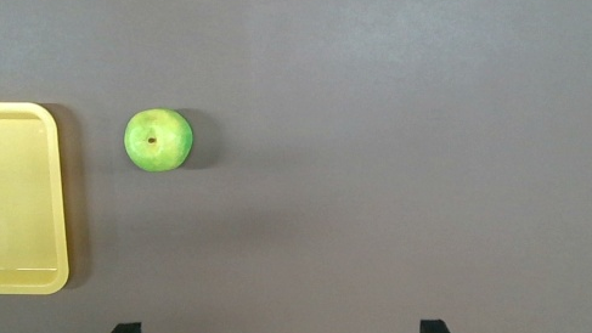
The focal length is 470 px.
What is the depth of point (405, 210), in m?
0.646
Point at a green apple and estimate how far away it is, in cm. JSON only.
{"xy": [157, 137], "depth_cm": 56.8}
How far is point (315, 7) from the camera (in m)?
0.605
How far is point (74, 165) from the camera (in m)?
0.645
